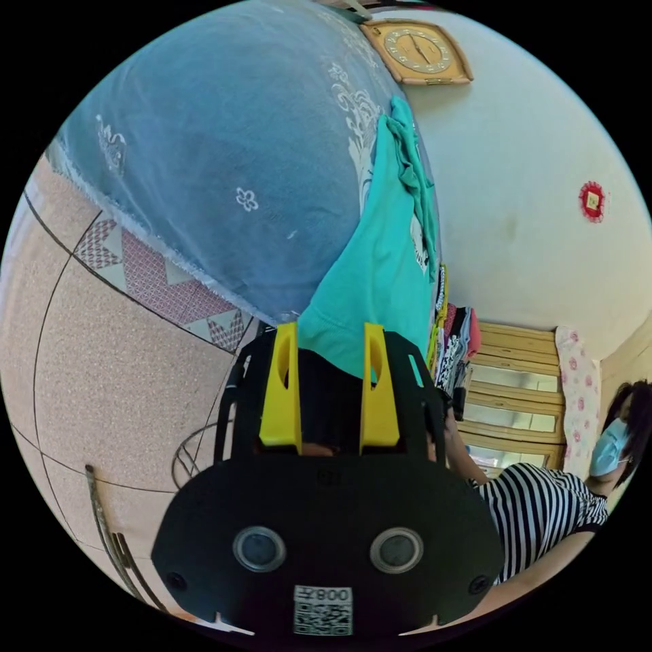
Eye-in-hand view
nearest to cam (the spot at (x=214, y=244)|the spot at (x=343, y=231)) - the spot at (x=343, y=231)
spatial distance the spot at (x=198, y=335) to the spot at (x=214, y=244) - 48 centimeters
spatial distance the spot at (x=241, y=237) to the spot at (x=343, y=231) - 11 centimeters
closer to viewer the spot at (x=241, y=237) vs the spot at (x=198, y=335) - the spot at (x=241, y=237)
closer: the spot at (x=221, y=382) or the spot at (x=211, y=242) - the spot at (x=211, y=242)
